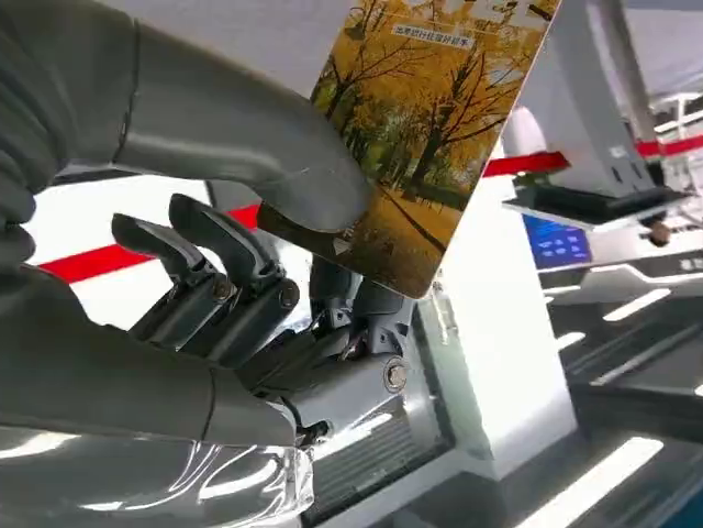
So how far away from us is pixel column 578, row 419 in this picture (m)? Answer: 3.76 m
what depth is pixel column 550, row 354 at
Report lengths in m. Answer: 3.63 m
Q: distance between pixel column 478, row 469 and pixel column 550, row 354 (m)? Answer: 1.03 m
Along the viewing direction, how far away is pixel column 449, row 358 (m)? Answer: 3.38 m
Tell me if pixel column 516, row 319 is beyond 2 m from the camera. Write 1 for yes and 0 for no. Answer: 1
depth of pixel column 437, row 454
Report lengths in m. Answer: 3.51 m
